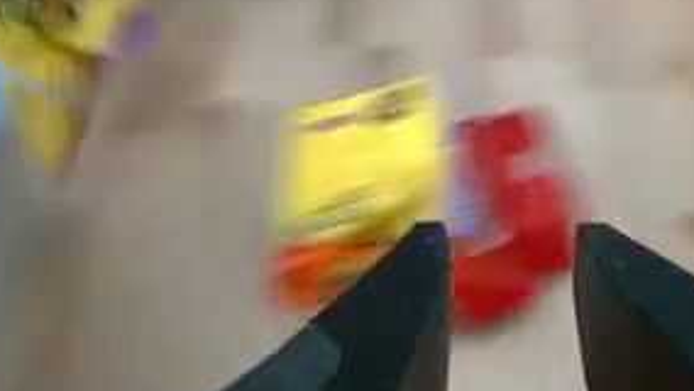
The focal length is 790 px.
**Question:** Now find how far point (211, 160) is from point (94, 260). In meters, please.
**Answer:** 0.064 meters

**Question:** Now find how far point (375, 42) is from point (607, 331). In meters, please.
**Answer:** 0.324 meters

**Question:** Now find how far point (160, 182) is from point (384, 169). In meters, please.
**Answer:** 0.099 meters

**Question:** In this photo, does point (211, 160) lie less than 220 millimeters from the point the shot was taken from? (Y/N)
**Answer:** N

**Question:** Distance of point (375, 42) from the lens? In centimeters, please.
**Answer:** 39.9 centimeters

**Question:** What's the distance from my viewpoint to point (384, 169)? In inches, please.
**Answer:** 12.6 inches

